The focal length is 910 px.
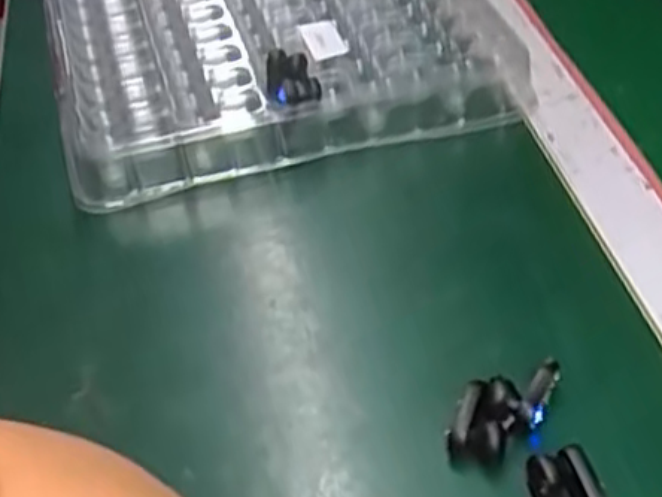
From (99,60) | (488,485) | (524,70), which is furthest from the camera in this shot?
(99,60)

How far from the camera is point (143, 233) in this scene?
1.567ft

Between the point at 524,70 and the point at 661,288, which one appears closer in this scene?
the point at 661,288

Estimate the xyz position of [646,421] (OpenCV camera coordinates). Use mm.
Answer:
(126, 69, 368)

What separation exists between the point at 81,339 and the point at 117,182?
89mm

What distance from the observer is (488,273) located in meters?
0.432

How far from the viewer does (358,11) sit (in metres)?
0.967

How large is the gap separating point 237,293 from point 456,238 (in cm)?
11.0

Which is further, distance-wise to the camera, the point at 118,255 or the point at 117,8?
the point at 117,8

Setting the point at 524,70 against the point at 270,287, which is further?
the point at 524,70

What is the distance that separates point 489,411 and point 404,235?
0.398 feet

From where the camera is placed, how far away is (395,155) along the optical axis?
499 millimetres

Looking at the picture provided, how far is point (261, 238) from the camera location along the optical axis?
46.3cm

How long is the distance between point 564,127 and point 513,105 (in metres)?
0.030

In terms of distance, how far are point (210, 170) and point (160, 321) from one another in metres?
0.096

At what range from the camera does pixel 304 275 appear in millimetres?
437

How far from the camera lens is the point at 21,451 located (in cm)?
27.8

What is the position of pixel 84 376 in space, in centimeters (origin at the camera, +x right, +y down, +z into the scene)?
(-10.6, 5.5, 39.0)

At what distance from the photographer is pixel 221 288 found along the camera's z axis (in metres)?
0.439

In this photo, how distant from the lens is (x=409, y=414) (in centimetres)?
37.2

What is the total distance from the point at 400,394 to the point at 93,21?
81.4 cm

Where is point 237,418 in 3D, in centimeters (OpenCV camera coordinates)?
(-3.9, 7.0, 37.6)

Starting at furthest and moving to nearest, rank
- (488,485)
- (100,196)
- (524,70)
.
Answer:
(524,70) > (100,196) > (488,485)
